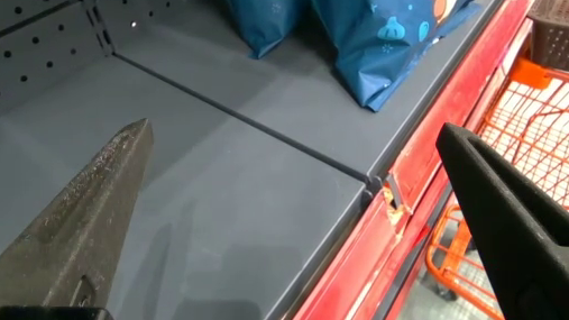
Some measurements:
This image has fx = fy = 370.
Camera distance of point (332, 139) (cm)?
roughly 30.1 centimetres
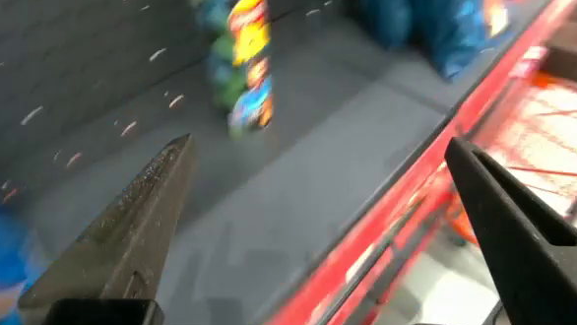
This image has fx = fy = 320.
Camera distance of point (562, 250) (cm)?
roughly 7.4 centimetres
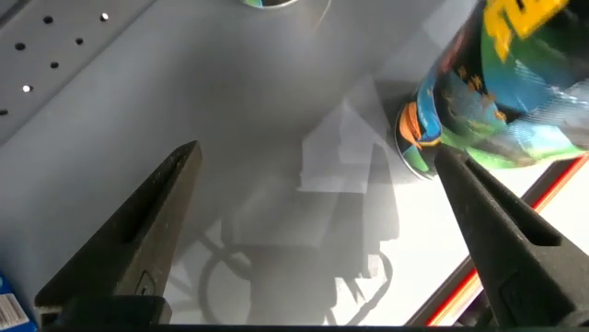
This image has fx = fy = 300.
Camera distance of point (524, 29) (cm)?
roughly 7.6 centimetres
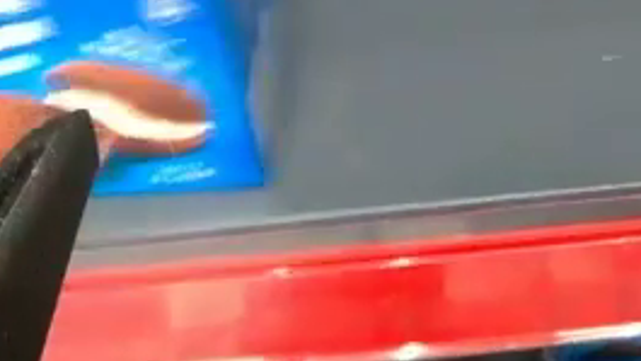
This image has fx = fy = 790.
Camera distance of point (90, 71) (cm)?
roughly 20.8 centimetres
